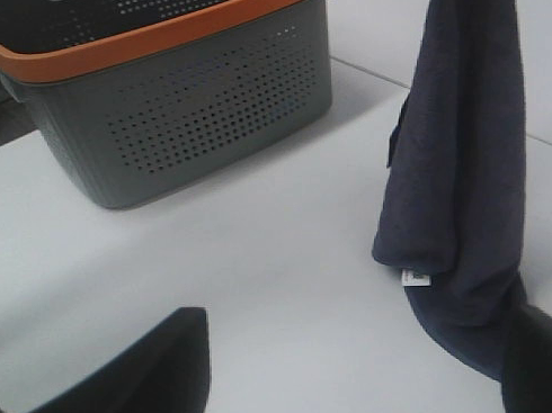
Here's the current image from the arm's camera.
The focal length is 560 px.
Along where the gripper points, the separation between its tips and the towel located at (464, 154) is 9.9 inches.
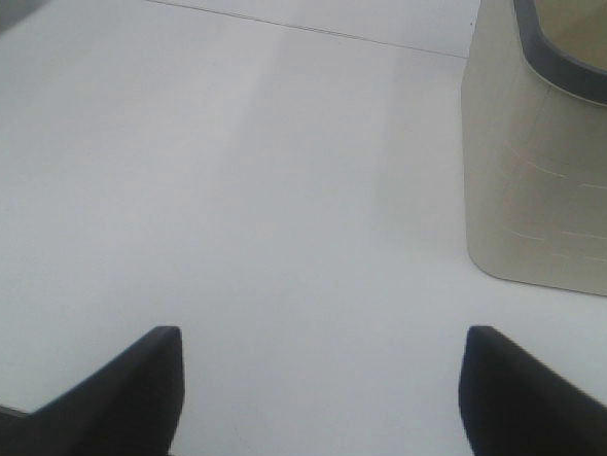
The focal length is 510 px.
Along where the gripper points, the separation between its tips and the beige bin located at (554, 197) is 9.2 inches.
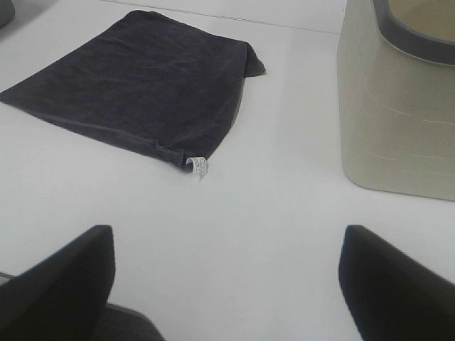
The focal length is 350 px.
Along where the gripper points, the separation between its tips and the tag located at (199, 166) is 12.0 inches.
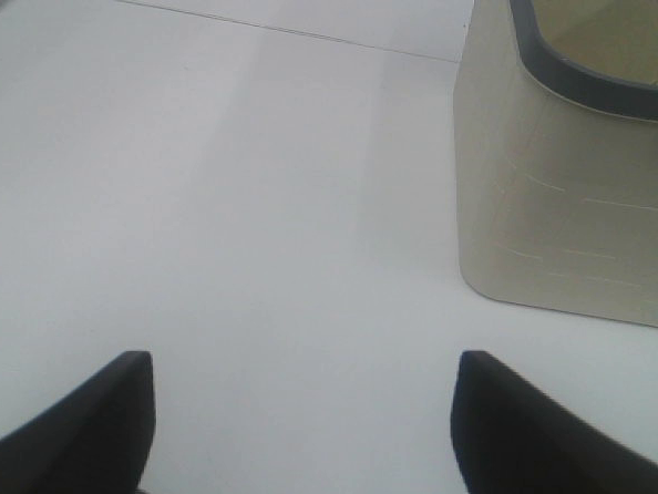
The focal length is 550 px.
Along where the gripper points, the separation between its tips and the beige bin located at (552, 187) is 8.9 inches.
